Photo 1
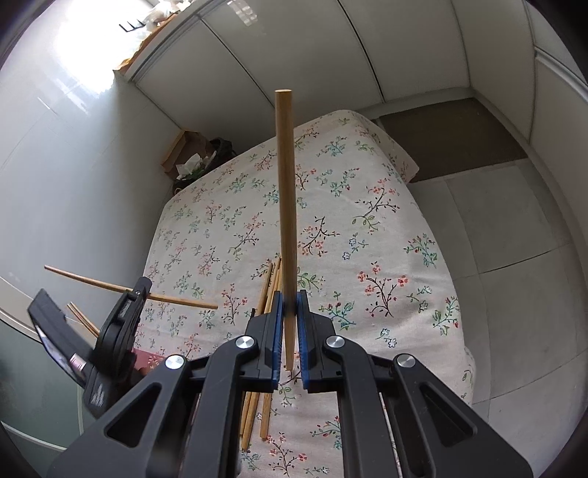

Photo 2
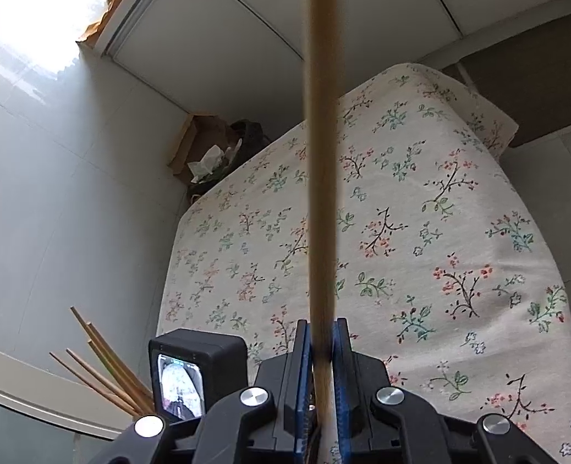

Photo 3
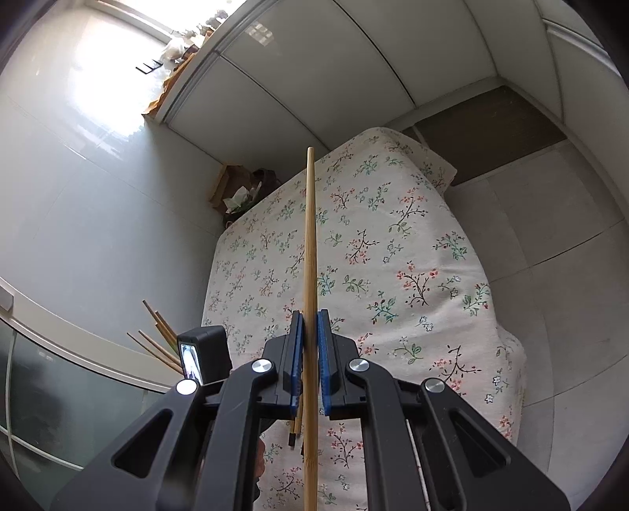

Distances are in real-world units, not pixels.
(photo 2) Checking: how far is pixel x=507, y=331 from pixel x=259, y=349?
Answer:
27.6cm.
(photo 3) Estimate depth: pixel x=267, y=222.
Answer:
56.3cm.
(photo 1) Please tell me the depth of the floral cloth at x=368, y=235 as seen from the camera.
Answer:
25.0cm.
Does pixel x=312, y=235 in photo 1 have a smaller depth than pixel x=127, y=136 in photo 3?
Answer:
Yes.
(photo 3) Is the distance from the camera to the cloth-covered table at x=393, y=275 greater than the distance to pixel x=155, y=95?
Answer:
No.
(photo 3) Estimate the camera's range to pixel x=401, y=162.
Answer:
36.7cm.
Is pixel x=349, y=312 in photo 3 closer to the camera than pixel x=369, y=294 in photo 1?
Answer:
No.
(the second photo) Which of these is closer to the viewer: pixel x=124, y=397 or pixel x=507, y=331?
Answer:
Pixel x=507, y=331.
